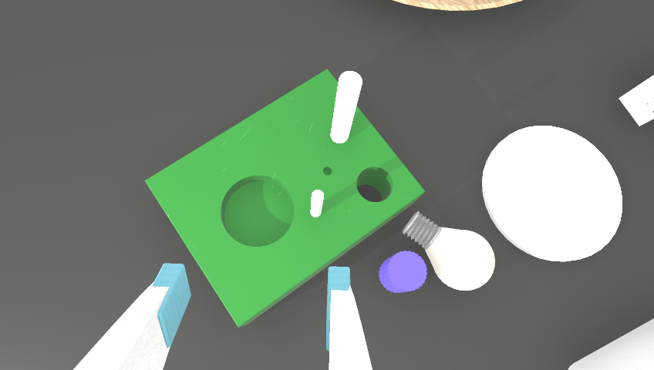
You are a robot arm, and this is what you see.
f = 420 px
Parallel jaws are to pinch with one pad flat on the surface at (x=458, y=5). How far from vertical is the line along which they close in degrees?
31 degrees
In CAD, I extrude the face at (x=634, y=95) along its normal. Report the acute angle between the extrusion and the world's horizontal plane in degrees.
0 degrees
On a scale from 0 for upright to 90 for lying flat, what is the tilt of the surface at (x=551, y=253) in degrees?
90 degrees
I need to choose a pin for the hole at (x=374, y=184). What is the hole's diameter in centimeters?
2.1cm
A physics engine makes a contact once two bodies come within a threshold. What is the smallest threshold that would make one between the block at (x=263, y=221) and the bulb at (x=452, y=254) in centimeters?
0.6cm
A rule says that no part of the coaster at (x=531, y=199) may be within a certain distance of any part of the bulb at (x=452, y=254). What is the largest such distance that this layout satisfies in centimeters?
2.3cm
